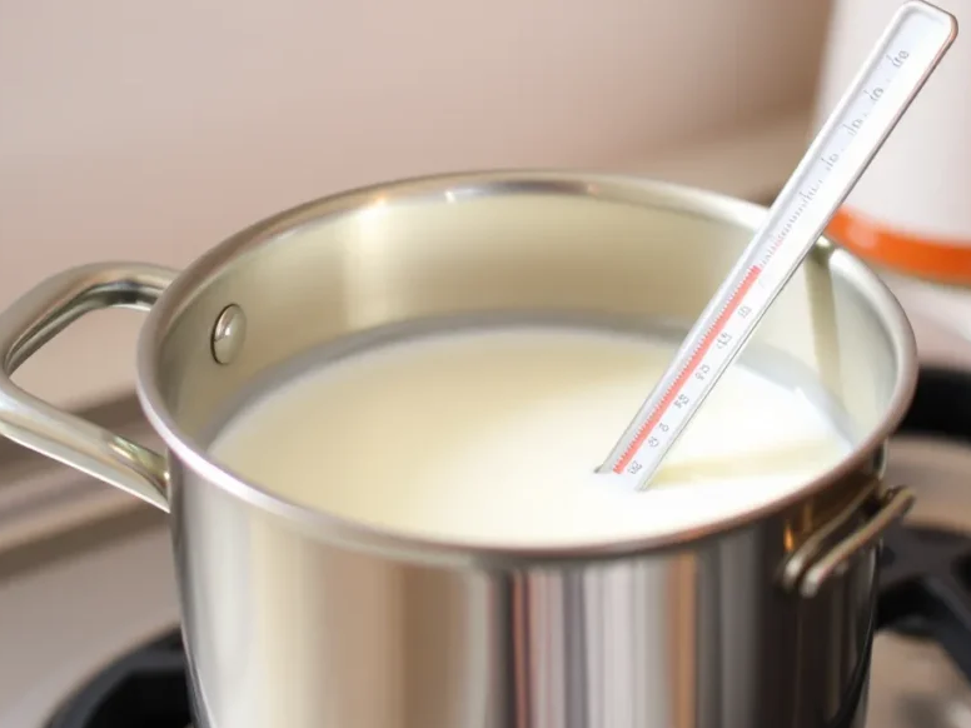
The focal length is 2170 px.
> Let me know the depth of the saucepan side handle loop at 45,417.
It's about 49.9 centimeters away.
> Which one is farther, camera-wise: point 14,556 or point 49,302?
It would be point 14,556.
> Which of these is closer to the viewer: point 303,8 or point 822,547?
Point 822,547 is nearer.
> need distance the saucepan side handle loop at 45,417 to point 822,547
Around 18.0 centimeters.
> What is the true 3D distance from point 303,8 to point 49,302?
My estimate is 21.9 centimeters.
